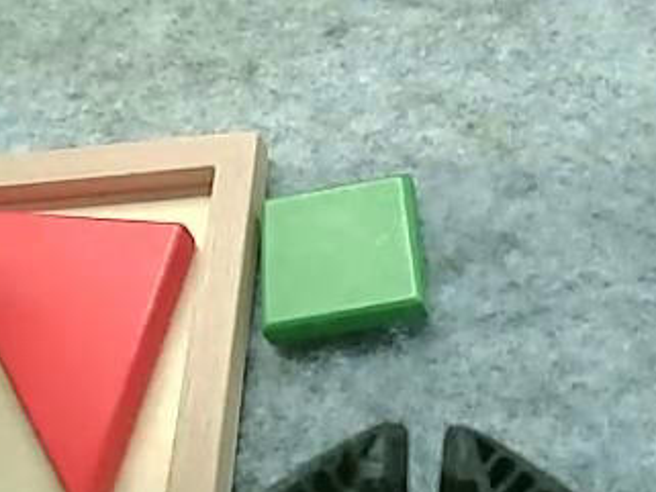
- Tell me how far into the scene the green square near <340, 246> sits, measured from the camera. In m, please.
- Around 0.200 m
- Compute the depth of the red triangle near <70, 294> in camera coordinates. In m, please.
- Around 0.202 m
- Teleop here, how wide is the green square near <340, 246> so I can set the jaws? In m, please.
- Around 0.035 m
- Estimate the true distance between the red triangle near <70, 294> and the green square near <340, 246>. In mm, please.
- Around 60 mm
